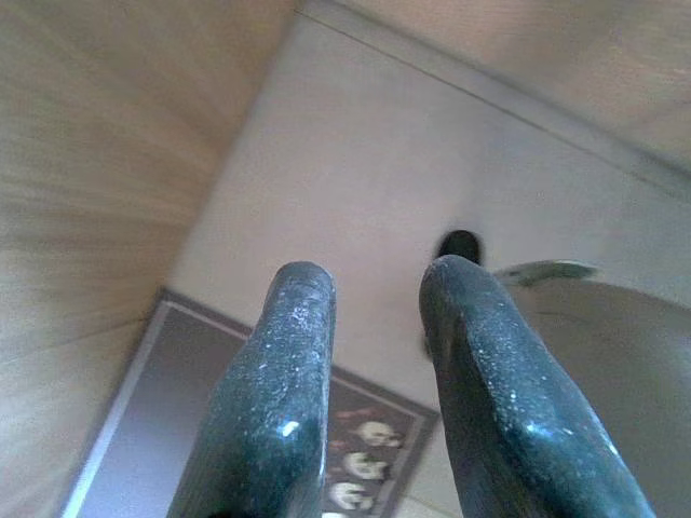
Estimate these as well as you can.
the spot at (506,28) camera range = 51.0 cm.
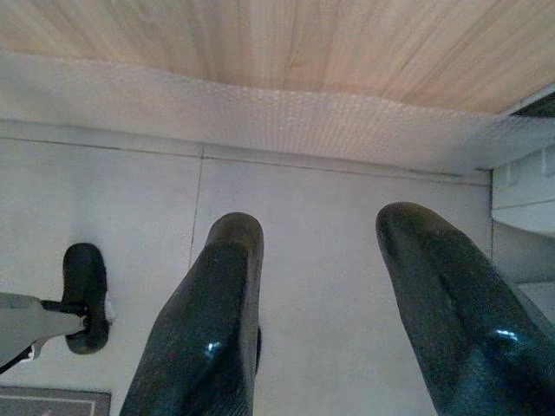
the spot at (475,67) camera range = 34.7 cm.
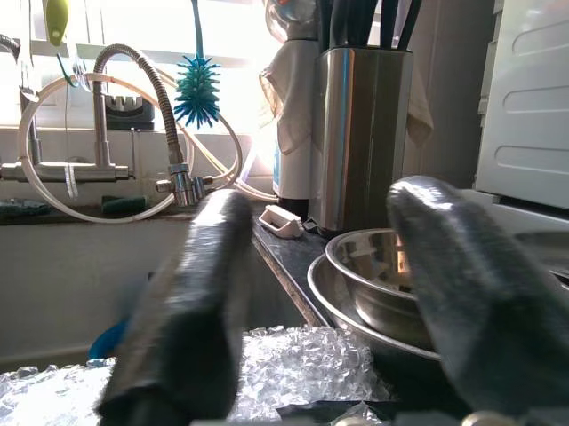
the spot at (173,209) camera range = 59.1 cm.
